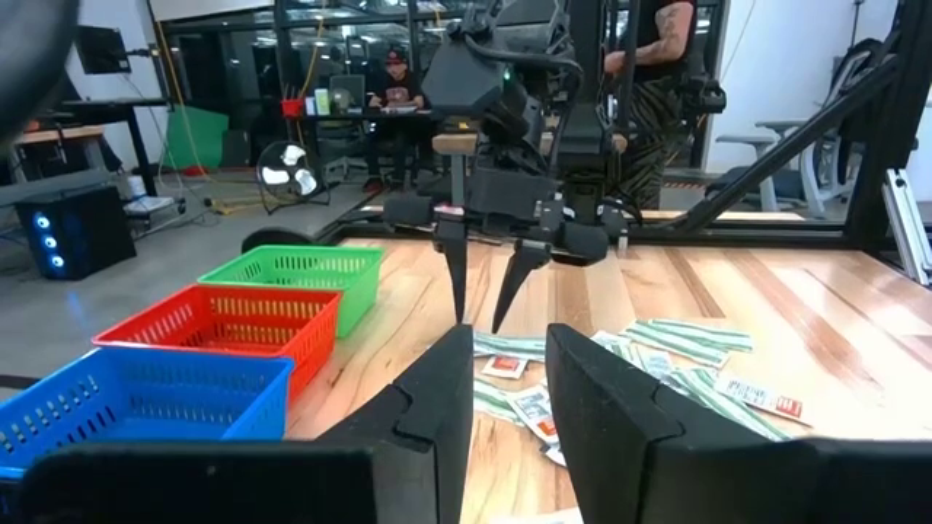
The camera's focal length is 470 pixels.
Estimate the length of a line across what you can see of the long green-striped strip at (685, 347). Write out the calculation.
True span ~ 8.5 cm
Edges: (628, 328), (724, 361)
Span in the image = sqrt((724 - 628)**2 + (361 - 328)**2) = 102 px
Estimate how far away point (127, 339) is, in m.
0.361
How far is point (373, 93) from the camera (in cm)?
388.3
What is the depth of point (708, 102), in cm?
171.4
